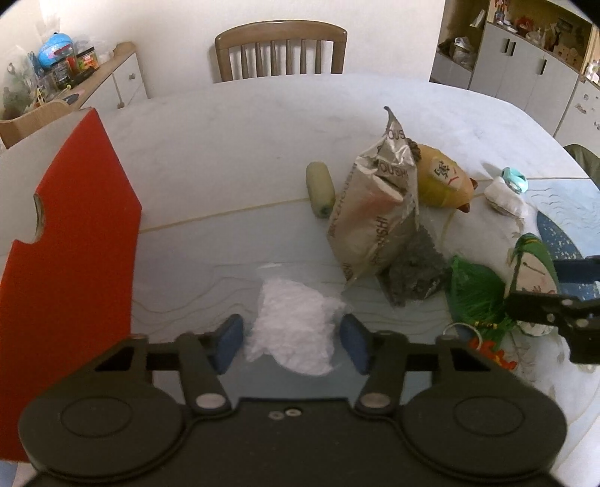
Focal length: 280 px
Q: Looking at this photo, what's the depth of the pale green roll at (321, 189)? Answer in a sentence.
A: The pale green roll at (321, 189) has a depth from the camera of 21.1 cm.
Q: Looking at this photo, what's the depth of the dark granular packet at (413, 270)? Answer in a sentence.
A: The dark granular packet at (413, 270) has a depth from the camera of 17.4 cm.
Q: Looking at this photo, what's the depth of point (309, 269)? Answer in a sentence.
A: Point (309, 269) has a depth from the camera of 19.1 cm.
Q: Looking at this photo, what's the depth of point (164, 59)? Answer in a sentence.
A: Point (164, 59) has a depth from the camera of 75.5 cm.
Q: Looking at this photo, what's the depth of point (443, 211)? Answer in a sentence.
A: Point (443, 211) has a depth from the camera of 22.4 cm.
